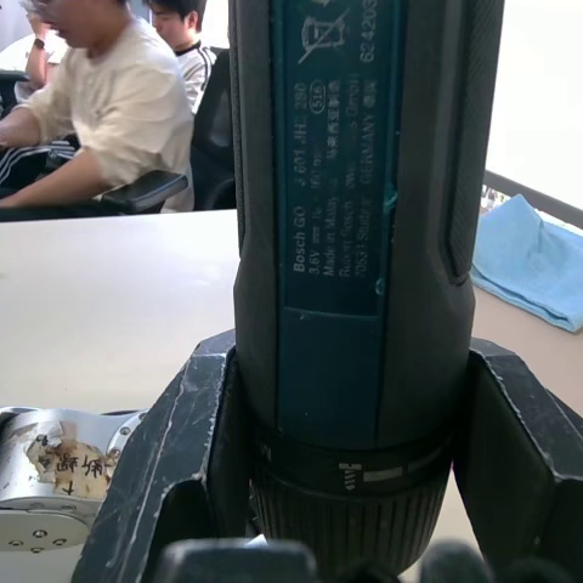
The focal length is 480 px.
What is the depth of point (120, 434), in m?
0.222
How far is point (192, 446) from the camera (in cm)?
6.0
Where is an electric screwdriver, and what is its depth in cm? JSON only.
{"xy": [361, 160], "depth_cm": 5.8}
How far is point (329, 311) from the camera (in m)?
0.064
